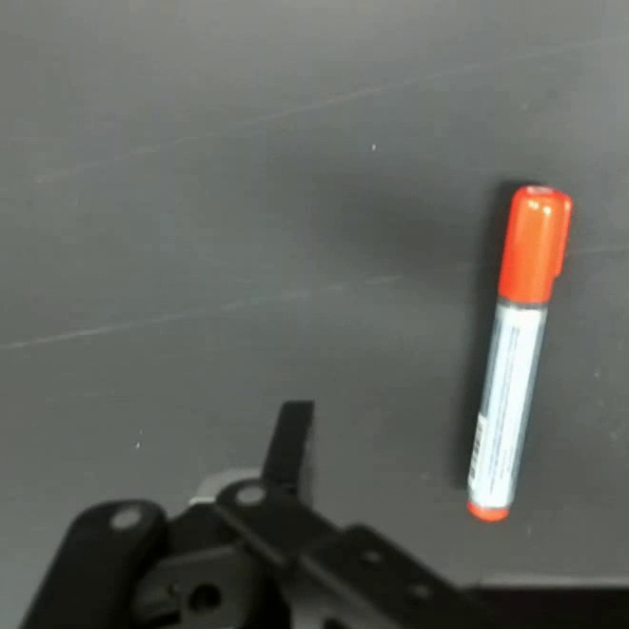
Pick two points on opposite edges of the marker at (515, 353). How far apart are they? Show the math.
Real size ~ 1.7 cm
Endpoints: (490, 349), (537, 357)
Size in the image = sqrt((537 - 490)**2 + (357 - 349)**2) = 48 px
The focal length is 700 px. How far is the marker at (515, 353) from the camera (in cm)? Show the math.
Depth = focal length * real size / size in the image = 700 * 1.7 / 48 = 24.8 cm
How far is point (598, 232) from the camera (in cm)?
24.5
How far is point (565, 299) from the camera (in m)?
0.256
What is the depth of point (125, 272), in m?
0.263
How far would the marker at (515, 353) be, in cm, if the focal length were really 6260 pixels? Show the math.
Depth = focal length * real size / size in the image = 6260 * 1.7 / 48 = 221.7 cm
